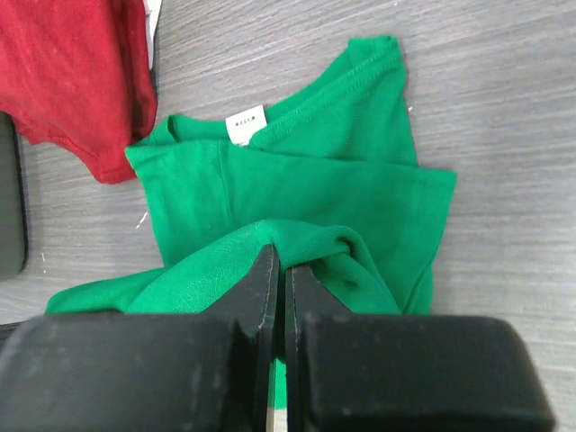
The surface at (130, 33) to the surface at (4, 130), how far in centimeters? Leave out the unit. 24.9
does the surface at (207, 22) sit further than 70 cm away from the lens No.
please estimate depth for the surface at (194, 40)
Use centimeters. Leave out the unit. 28.8
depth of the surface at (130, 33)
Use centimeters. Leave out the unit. 28.7
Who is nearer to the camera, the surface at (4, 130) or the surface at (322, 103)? surface at (322, 103)
